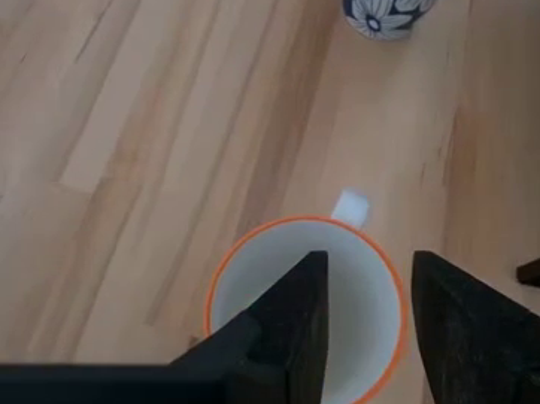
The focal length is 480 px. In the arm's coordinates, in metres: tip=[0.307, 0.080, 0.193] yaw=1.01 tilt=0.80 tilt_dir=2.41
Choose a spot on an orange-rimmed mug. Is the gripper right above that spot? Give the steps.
Orange-rimmed mug: at (363, 312)
Where the gripper would land: (294, 366)
Offset right in the picture ~ 0.020 m
Offset up in the picture ~ 0.015 m
Picture right, in the arm's axes = (cos(yaw), sin(yaw)) = (cos(1.01), sin(1.01)) = (0.532, 0.847)
Picture up, in the arm's axes = (-sin(yaw), cos(yaw)) = (-0.847, 0.532)
Move = offset right * picture right + offset up * picture up = 0.020 * (0.532, 0.847) + 0.015 * (-0.847, 0.532) = (-0.002, 0.025) m
New position = tip + move = (0.307, 0.080) + (-0.002, 0.025) = (0.305, 0.105) m
Distance to move = sqrt((-0.002)**2 + 0.025**2) = 0.025 m
Lined up (within 0.02 m)? 0.025 >= 0.02, so no
